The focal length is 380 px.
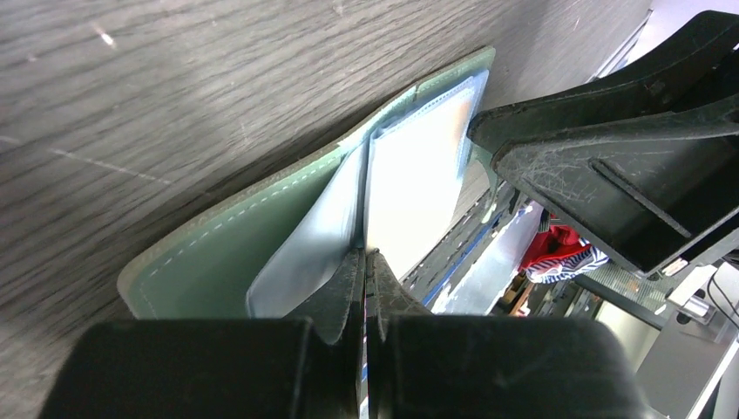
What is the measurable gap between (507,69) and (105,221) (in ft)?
0.61

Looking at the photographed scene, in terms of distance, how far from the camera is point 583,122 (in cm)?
17.1

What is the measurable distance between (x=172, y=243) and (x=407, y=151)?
0.09 m

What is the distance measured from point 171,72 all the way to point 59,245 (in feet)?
0.12

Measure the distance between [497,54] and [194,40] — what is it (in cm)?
14.6

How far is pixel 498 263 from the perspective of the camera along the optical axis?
508 millimetres

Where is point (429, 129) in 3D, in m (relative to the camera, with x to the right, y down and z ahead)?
(0.023, -0.031, 0.142)

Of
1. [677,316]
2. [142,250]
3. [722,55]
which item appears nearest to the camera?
[142,250]

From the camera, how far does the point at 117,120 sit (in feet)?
0.20

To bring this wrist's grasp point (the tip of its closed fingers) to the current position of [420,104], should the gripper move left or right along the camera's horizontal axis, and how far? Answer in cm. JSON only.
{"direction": "right", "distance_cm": 2.0}

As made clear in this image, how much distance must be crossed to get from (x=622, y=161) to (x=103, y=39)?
0.16 m

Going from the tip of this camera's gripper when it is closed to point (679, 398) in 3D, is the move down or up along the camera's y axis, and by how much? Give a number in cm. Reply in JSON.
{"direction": "down", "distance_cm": 35.5}

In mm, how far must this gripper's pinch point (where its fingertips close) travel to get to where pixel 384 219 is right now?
17

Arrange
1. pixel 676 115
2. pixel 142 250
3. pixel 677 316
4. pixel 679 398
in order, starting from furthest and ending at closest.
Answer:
pixel 677 316, pixel 679 398, pixel 676 115, pixel 142 250

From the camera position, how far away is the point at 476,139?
0.17m

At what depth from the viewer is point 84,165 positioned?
6.1cm

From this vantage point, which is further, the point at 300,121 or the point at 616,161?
the point at 616,161

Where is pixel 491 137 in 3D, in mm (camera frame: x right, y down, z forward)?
(56, -34, 170)

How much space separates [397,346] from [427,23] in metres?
0.11

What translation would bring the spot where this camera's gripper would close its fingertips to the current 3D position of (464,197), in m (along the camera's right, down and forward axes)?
(0.064, -0.027, 0.094)

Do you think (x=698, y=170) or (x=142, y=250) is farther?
(x=698, y=170)

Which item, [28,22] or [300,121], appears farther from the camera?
[300,121]

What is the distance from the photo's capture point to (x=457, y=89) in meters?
0.15

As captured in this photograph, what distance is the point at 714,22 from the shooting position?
6.42 inches

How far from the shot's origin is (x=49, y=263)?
0.06 metres

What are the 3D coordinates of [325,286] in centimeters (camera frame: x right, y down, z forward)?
(-1.2, 2.0, 10.3)

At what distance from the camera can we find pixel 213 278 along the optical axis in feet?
0.31
